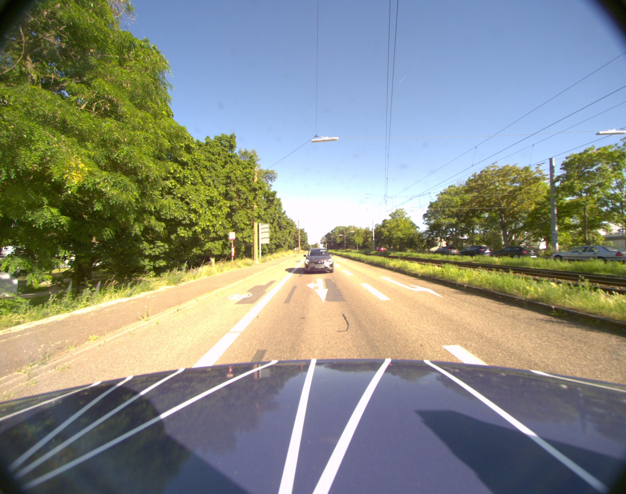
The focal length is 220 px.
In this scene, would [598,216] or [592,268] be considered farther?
[598,216]

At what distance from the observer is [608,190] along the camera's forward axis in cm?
2034

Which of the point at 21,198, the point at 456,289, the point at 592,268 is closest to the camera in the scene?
the point at 21,198

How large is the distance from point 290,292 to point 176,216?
5.77 meters

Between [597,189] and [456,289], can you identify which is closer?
[456,289]

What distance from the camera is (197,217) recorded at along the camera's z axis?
389 inches

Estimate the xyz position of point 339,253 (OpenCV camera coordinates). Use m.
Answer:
(5.20, 0.89, 45.40)

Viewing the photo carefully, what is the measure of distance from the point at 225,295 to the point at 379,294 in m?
5.79

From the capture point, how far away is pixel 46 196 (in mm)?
5527

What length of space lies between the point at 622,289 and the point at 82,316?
16734mm

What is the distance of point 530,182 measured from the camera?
26.7 metres

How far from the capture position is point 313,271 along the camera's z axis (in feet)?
50.6

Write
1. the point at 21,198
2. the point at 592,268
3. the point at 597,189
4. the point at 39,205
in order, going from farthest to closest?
the point at 597,189, the point at 592,268, the point at 39,205, the point at 21,198

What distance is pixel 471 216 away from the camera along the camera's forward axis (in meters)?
41.1

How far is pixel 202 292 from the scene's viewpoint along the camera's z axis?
883cm

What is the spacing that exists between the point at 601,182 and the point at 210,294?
3387 cm

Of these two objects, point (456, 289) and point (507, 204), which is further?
point (507, 204)

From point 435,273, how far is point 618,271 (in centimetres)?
839

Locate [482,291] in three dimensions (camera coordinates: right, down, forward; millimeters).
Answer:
(5189, 1287, 6759)

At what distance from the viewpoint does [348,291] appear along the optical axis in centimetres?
840

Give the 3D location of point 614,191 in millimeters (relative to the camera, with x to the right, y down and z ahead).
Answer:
(31534, -6046, 23095)

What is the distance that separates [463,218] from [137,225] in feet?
208

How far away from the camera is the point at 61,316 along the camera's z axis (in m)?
5.74
